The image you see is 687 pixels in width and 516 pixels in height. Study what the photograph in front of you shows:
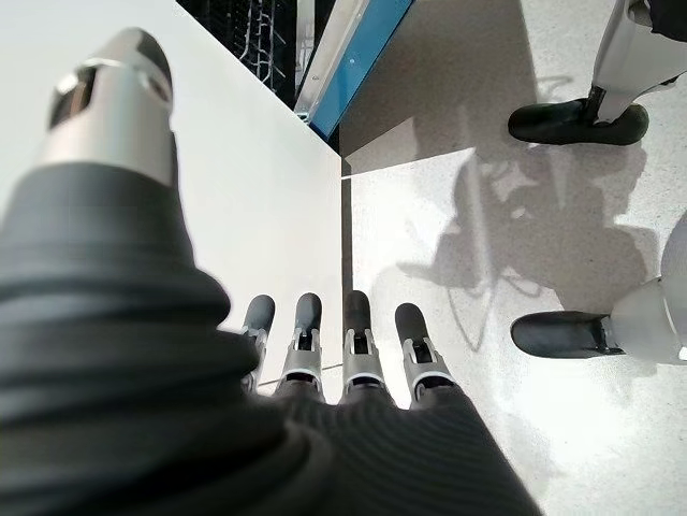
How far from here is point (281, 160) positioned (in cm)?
48.2

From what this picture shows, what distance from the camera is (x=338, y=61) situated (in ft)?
1.44

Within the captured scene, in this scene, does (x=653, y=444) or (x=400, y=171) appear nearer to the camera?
(x=653, y=444)

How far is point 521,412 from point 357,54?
53.2 centimetres

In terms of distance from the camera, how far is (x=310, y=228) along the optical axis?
526mm

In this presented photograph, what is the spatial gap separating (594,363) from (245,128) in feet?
1.86

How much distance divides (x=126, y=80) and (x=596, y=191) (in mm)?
632

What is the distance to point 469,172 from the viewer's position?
601 mm

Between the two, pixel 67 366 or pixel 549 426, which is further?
pixel 549 426

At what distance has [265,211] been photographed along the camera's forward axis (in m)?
0.44

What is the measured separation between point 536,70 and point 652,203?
10.91 inches

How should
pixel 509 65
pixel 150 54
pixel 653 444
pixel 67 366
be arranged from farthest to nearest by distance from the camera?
pixel 509 65, pixel 653 444, pixel 150 54, pixel 67 366

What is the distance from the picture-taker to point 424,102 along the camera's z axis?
0.67m

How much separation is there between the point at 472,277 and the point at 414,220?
0.14m

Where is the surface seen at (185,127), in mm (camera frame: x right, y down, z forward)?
(-138, -115, 344)

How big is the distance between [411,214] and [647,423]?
420 millimetres

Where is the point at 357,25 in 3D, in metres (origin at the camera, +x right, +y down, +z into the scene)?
(0.042, -0.246, 0.389)

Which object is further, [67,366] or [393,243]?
[393,243]

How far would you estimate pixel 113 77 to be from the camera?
6.8cm

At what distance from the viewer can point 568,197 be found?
1.726ft

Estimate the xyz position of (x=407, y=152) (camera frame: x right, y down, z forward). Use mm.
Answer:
(170, -175, 664)

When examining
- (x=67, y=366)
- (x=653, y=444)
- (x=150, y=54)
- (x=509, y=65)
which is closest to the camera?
(x=67, y=366)

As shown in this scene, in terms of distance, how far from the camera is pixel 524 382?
0.49 m
